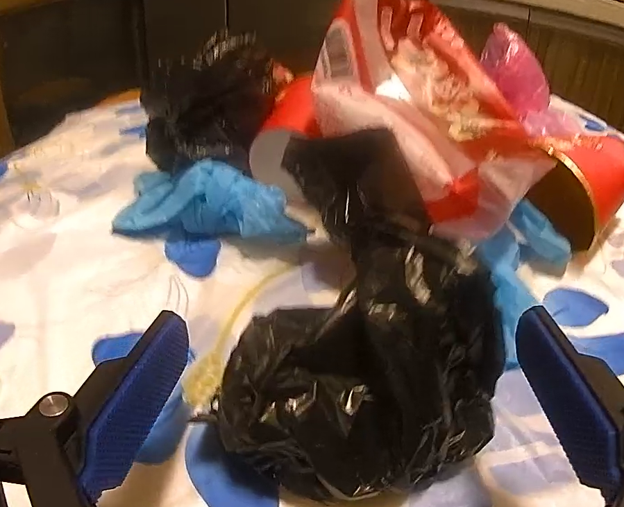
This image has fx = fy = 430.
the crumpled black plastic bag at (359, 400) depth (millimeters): 103
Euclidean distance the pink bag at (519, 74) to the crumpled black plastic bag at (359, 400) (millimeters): 285
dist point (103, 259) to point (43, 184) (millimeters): 120
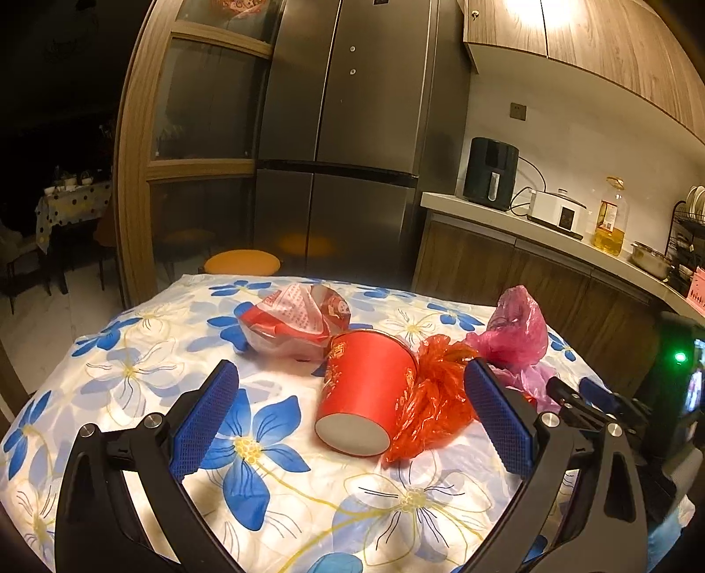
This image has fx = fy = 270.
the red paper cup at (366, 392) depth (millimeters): 167
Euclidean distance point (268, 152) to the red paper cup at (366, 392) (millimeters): 1111
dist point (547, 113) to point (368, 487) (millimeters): 1580
